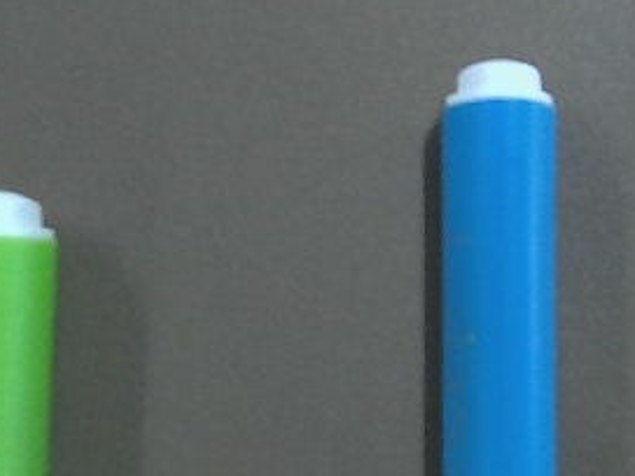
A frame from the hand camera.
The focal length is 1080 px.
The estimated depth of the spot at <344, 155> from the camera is 16 centimeters.
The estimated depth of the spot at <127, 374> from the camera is 16 centimeters.
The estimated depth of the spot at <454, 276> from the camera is 15 centimeters.
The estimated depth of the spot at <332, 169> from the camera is 16 centimeters.
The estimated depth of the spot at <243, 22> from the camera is 16 centimeters.
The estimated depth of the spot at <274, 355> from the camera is 16 centimeters.
